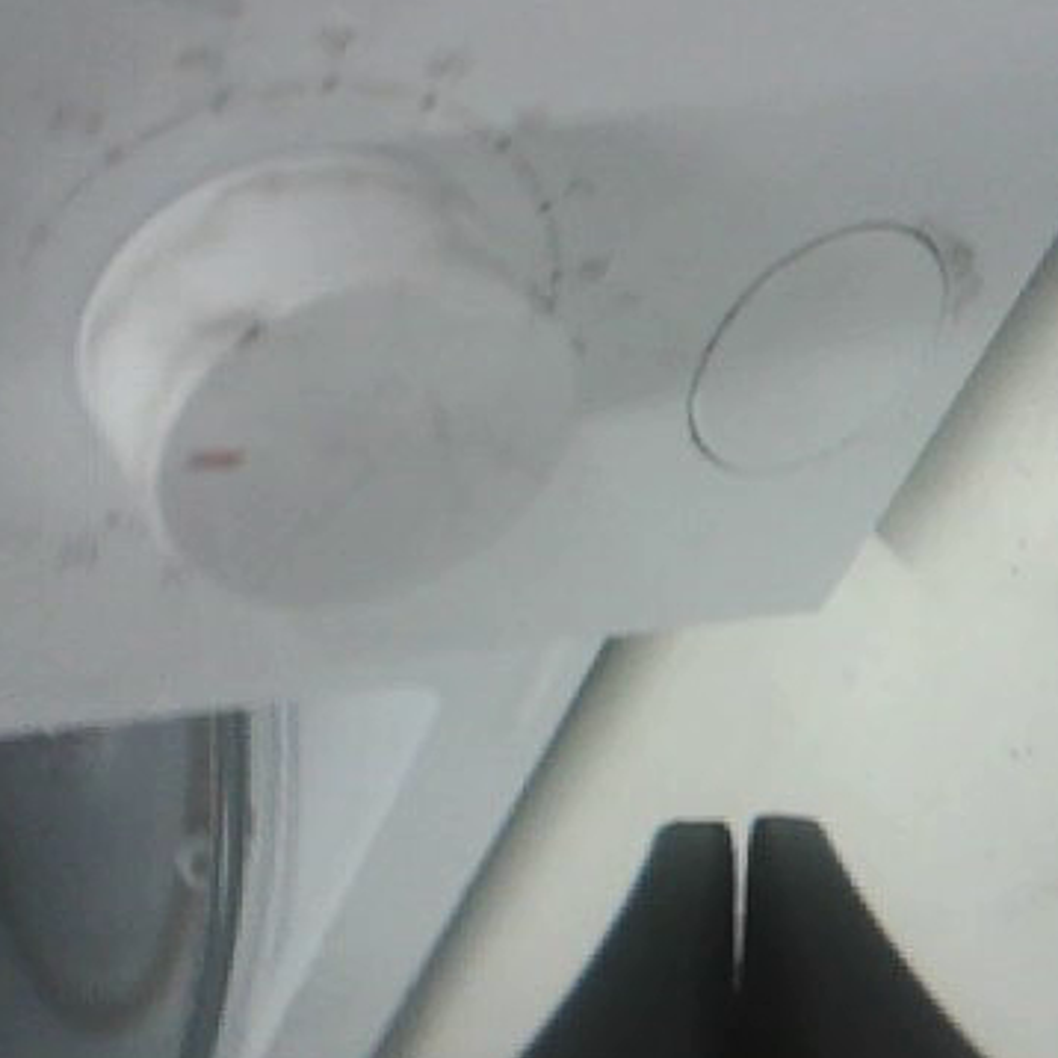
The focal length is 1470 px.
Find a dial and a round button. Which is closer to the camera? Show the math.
Dial: pixel (344, 438), depth ≈ 11.6 cm
Round button: pixel (820, 344), depth ≈ 16.6 cm
Compare the depths: 11.6 < 16.6
Closer: dial
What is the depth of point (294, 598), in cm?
12.6
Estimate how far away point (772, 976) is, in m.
0.093
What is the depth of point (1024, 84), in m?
0.155
